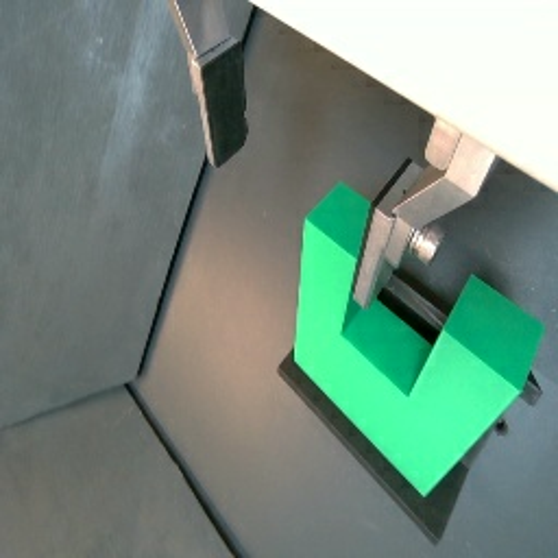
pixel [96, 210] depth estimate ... 310 mm
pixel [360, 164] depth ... 243 mm
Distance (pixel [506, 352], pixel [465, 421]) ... 31 mm
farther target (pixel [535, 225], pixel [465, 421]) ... pixel [535, 225]
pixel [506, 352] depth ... 128 mm
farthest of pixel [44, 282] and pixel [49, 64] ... pixel [44, 282]
